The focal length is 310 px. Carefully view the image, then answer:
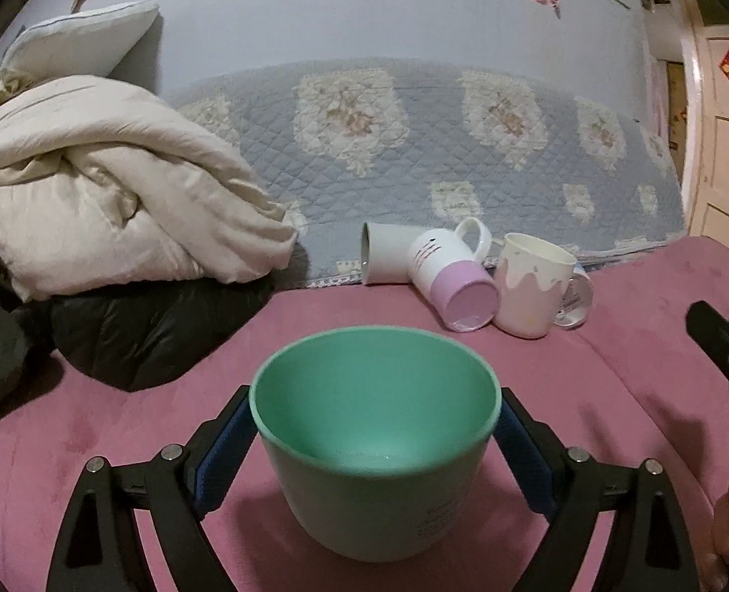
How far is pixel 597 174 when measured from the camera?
0.497 metres

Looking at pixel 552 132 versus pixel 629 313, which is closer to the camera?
pixel 629 313

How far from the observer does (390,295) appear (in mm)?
363

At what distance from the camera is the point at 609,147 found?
48.5 cm

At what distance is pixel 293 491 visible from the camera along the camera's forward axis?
85mm

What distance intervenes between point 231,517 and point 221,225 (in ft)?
0.833

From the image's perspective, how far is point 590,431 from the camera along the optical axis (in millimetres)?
175

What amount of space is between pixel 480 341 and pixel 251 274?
0.251 meters

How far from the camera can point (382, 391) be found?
14.6 cm

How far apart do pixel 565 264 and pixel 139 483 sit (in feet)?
1.085

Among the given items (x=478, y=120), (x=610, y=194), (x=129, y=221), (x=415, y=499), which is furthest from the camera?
(x=610, y=194)

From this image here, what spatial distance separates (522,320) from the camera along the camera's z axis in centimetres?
27.8

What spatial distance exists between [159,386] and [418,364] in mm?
230

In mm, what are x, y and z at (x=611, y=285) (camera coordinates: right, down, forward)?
(406, -21, 383)

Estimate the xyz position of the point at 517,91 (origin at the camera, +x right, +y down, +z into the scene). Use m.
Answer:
(0.296, -0.406, 0.446)

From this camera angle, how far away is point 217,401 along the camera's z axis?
20.9cm

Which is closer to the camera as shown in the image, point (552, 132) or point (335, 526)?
point (335, 526)
